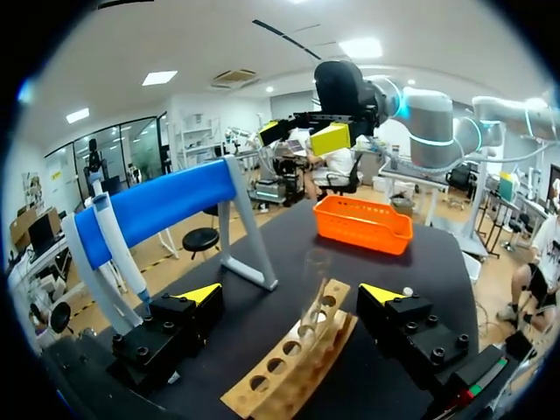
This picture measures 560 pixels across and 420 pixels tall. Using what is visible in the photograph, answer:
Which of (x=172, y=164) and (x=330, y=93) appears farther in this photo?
(x=172, y=164)

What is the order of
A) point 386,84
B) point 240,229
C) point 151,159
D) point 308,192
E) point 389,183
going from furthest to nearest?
point 151,159 > point 308,192 > point 240,229 > point 389,183 > point 386,84

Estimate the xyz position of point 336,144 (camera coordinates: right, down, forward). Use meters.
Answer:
(0.045, -0.070, 0.163)

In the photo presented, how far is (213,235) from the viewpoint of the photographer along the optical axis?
136.8 cm

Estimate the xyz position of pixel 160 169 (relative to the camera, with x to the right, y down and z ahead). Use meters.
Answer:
(-3.939, -1.523, 4.586)

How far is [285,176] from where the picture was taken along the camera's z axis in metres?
2.982

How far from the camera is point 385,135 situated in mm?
4139

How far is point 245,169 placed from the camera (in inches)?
202.54

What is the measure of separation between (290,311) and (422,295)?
0.296 m

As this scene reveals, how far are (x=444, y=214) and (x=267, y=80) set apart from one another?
4666mm

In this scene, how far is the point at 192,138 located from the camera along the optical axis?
3948mm

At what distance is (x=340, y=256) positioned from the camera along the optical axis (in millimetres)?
466

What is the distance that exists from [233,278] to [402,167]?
198.1 centimetres

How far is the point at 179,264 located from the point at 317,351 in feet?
5.958

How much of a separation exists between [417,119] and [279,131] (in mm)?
258

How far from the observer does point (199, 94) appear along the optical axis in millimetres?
3676

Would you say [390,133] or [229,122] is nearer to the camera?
[390,133]

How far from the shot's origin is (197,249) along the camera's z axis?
123.6cm

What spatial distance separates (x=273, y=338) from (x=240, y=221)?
220.7 cm

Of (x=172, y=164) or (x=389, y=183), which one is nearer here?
(x=389, y=183)

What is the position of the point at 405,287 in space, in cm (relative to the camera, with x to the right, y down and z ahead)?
(26.6, 15.6, 34.1)

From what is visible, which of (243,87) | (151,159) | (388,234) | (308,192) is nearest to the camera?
(388,234)

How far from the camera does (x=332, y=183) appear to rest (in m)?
2.245
